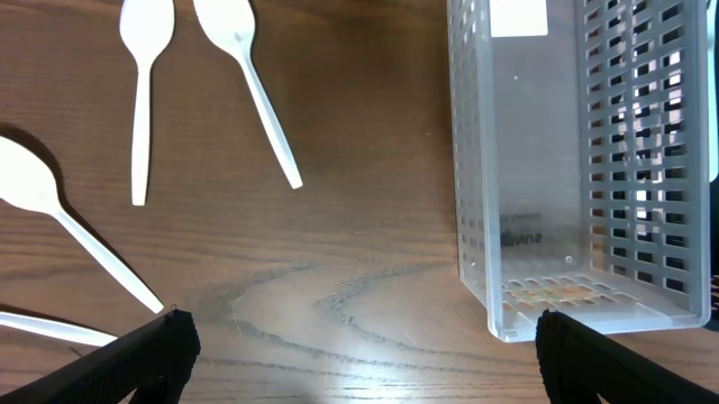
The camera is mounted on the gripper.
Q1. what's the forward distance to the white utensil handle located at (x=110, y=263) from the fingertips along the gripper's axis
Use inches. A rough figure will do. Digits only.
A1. 6

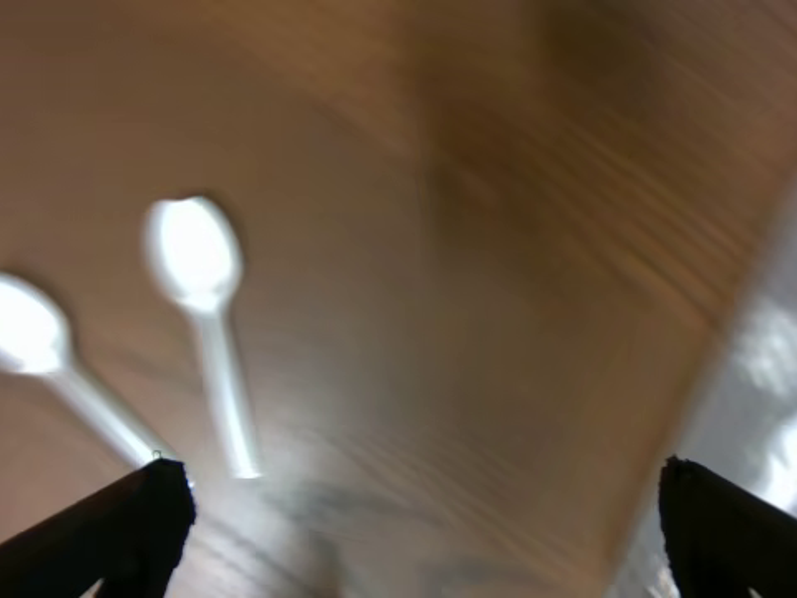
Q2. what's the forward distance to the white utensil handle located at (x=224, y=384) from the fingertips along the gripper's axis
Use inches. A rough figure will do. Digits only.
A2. 8

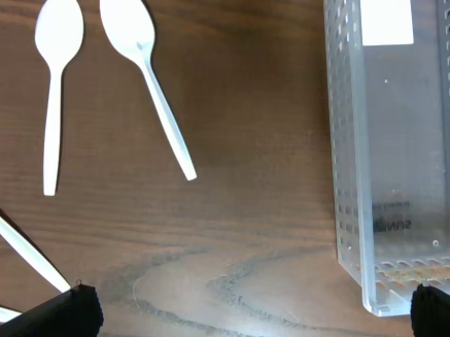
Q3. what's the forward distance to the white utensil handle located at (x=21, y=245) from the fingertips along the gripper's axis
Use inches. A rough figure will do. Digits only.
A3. 6

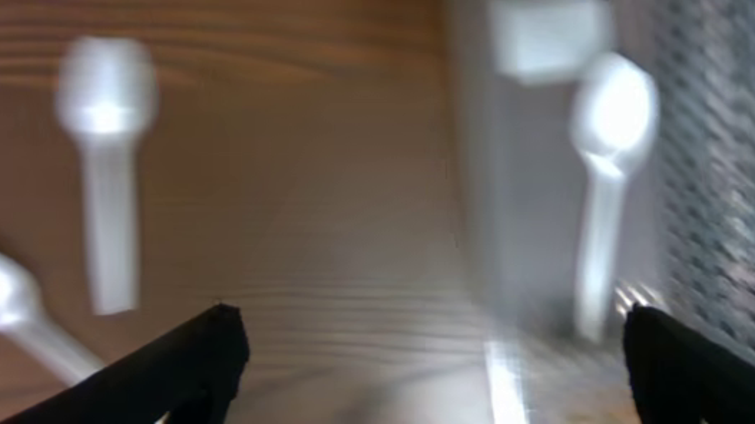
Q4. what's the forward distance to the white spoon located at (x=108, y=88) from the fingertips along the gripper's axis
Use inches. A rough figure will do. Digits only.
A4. 8

